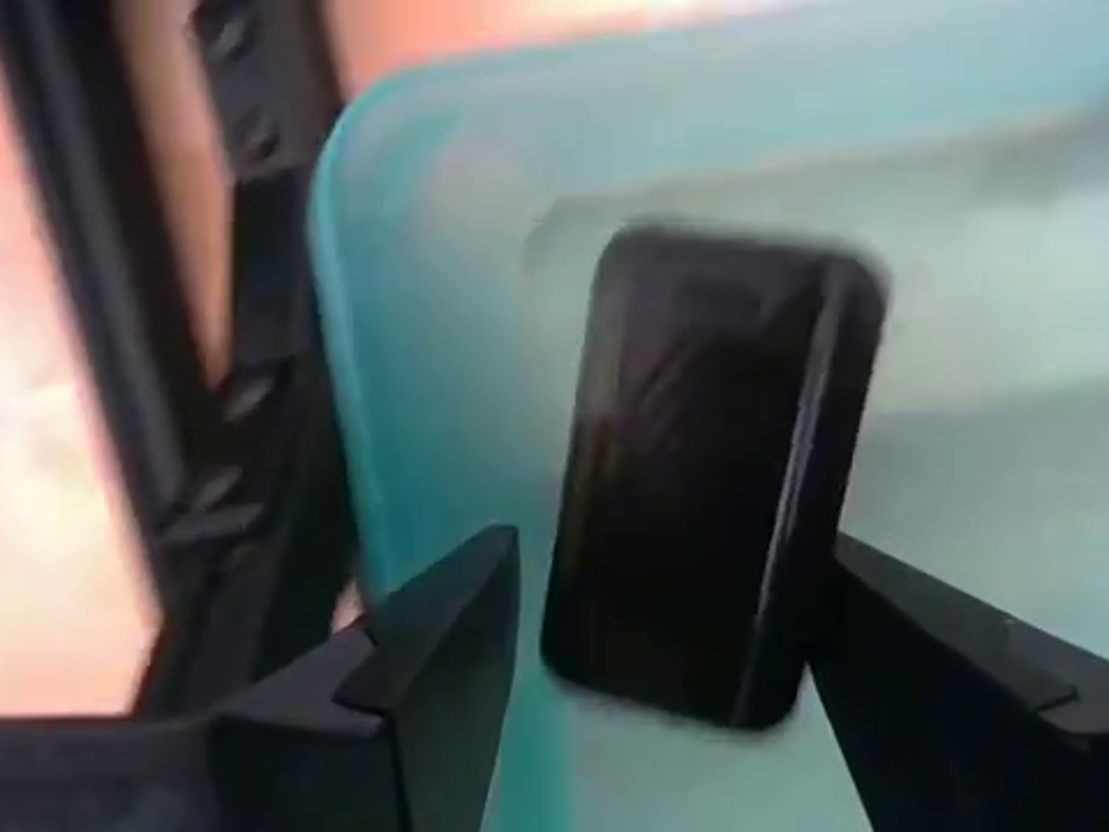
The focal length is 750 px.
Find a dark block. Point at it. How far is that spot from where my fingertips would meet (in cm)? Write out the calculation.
Where the fingertips would meet: at (651, 554), depth ≈ 11.0 cm
Dark block: at (708, 472), depth ≈ 8.4 cm
Forward = object depth - fingertip depth = 8.4 - 11.0 = -2.6 cm
Right of the fingertips ≈ 0.4 cm
Down from the fingertips ≈ -1.4 cm
Total distance = √(forward² + right² + down²) = √((-2.6)² + 0.4² + (-1.4)²) = 3.0 cm
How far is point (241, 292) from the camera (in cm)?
15.2
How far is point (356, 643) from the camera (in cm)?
6.7
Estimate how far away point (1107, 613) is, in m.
0.16
